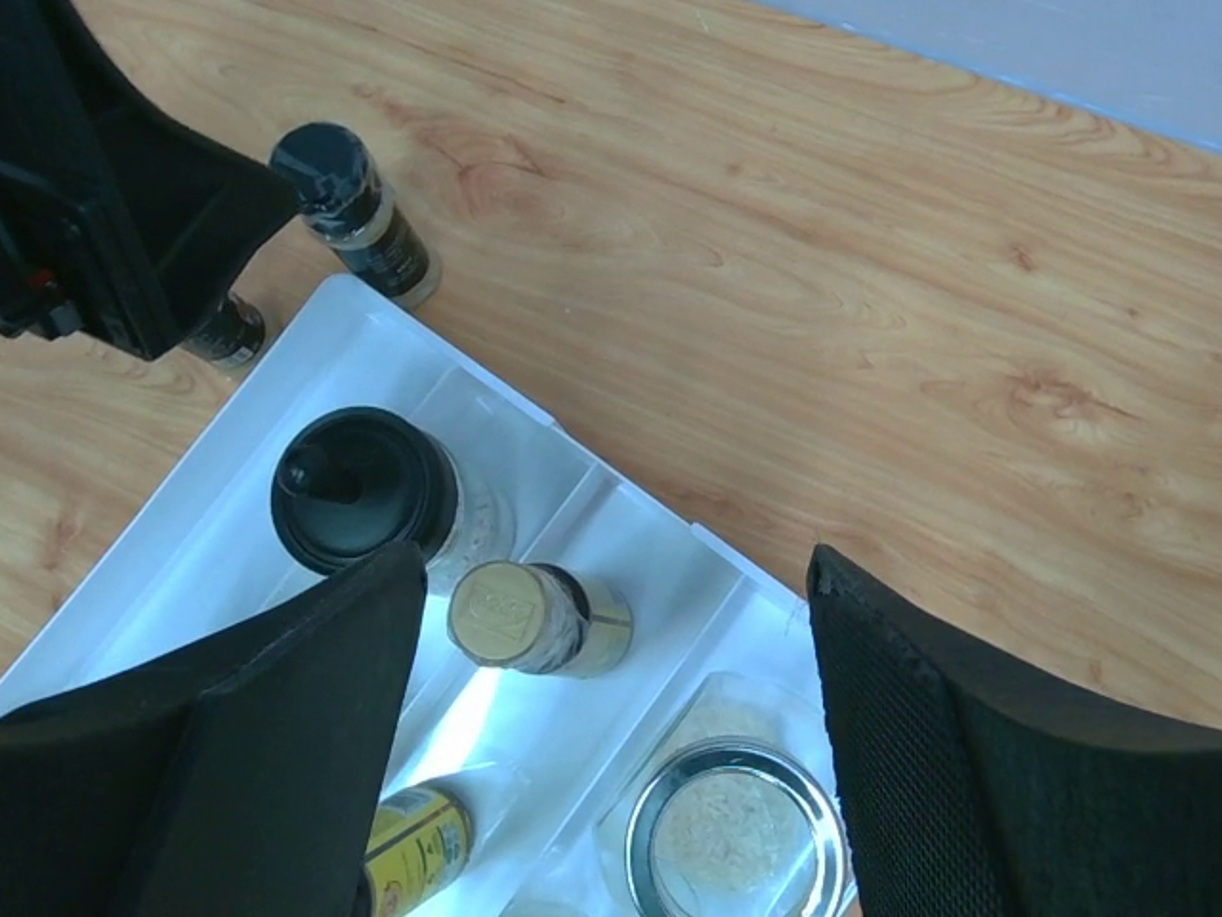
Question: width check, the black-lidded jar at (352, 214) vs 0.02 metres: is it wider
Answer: yes

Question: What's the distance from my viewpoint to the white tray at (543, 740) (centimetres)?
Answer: 36.8 centimetres or so.

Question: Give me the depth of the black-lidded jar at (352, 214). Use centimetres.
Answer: Estimated at 33.9 centimetres.

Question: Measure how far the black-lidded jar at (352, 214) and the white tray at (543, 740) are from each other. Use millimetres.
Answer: I get 241 millimetres.

